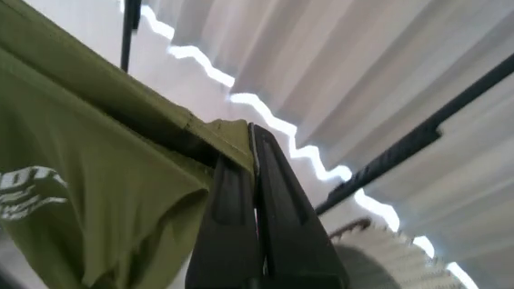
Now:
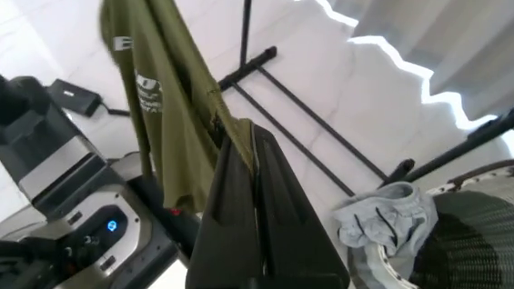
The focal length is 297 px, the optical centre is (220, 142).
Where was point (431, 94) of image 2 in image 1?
[297, 148]
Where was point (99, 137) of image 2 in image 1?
out of view
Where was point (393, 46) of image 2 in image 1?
[265, 104]
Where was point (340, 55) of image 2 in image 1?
[220, 112]
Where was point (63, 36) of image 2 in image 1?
out of view
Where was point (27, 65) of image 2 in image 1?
out of view
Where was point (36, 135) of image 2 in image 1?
out of view
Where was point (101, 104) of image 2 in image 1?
out of view
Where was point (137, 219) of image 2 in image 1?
out of view
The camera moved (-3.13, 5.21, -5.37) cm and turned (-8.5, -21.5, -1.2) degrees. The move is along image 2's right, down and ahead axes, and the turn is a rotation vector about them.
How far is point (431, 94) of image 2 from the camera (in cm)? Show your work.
Same point in image 1: (297, 148)
Lens distortion: small
With the camera's turn undone = (297, 148) rotated by (8.5, 21.5, 1.2) degrees = (438, 103)
Disparity in y = 103 - 94 = 9 px, too small to triangulate
Depth: about 122.7 cm
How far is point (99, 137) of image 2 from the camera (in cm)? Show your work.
Same point in image 1: out of view, so can't triangulate
Depth: about 111.8 cm
